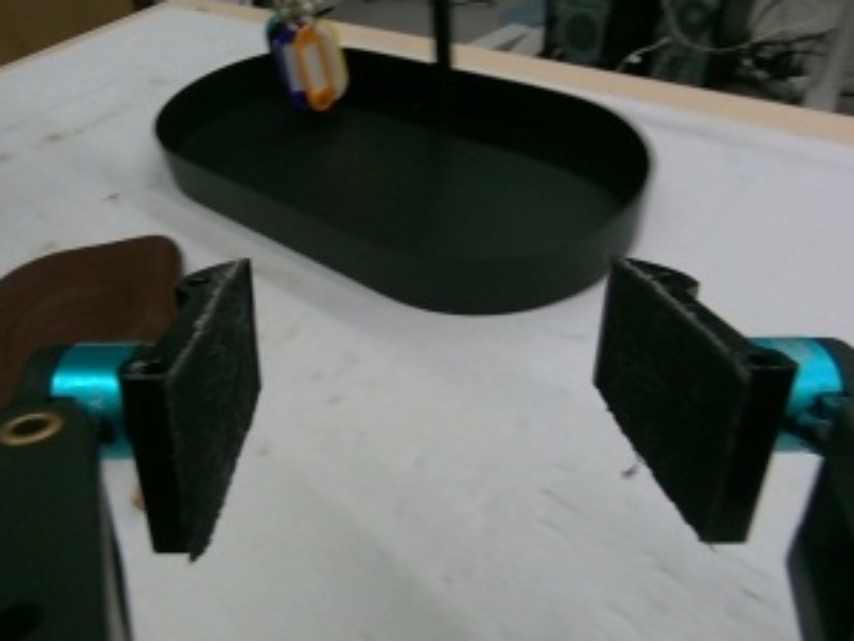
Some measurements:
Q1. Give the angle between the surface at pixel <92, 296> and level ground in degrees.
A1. 2

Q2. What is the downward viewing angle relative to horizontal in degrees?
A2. 44

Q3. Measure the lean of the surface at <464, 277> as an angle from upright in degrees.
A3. 2

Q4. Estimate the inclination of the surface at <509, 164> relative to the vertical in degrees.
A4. 89

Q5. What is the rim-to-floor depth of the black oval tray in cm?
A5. 2.8

